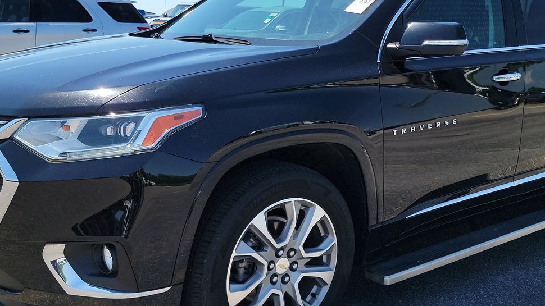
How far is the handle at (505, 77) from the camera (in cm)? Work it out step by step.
Edges: (492, 79), (521, 75)
True size: about 15.3 cm
Size in the image = sqrt((521 - 492)^2 + (79 - 75)^2) = 29 px
Focal length: about 620 px
Distance = focal length * true size / size in the image = 620 * 15.3 / 29 = 327.1 cm
